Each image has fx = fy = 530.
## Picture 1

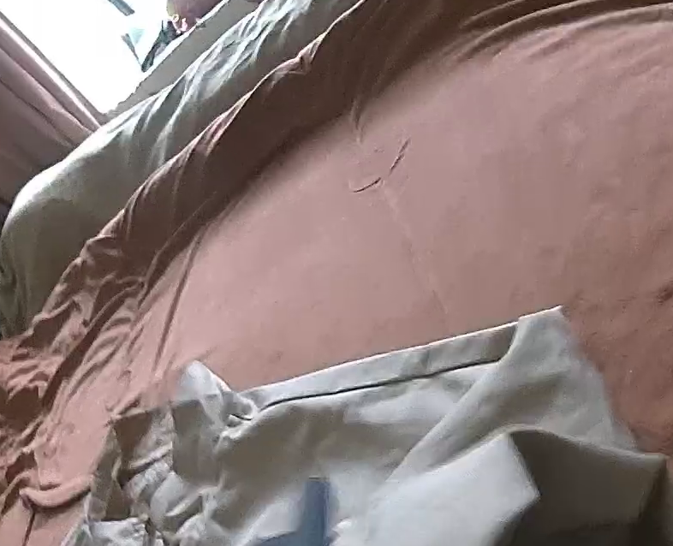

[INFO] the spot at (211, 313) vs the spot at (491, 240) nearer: spot at (491, 240)
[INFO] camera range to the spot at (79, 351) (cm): 71.1
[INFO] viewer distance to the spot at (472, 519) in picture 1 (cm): 7.1
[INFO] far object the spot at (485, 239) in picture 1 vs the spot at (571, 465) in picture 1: spot at (485, 239) in picture 1
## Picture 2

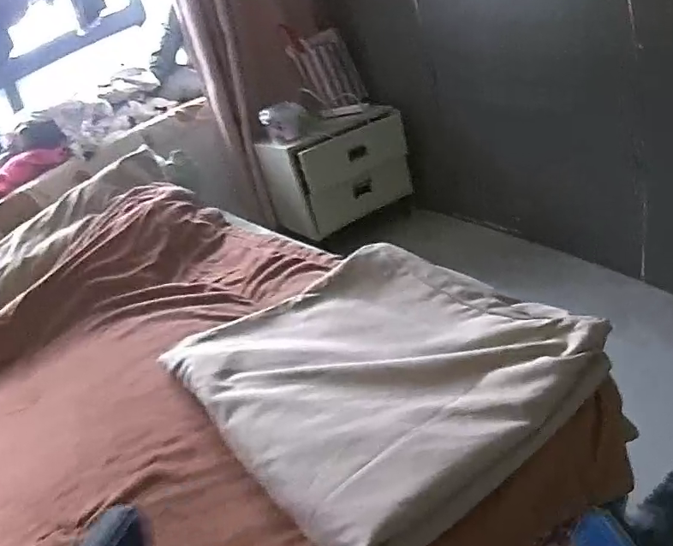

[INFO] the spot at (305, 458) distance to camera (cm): 38.6
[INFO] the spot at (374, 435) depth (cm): 38.6
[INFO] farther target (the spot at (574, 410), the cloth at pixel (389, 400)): cloth at pixel (389, 400)
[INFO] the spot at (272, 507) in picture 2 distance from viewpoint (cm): 38.9
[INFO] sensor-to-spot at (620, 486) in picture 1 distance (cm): 8.8
